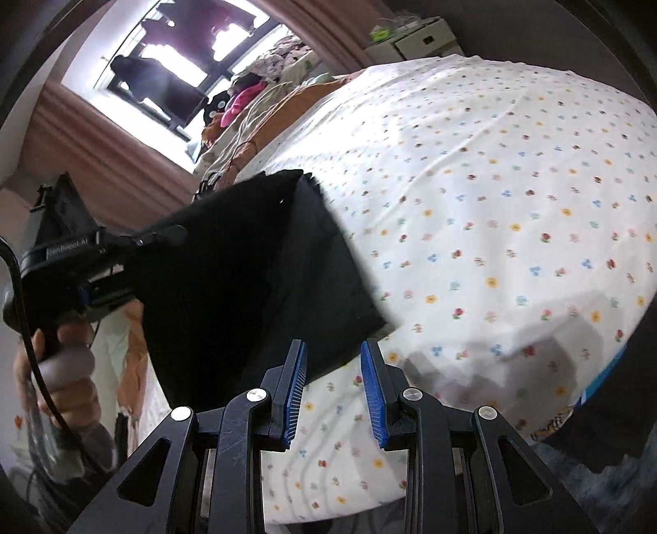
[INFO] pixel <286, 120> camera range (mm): 718
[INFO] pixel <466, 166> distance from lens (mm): 180
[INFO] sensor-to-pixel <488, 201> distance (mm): 155
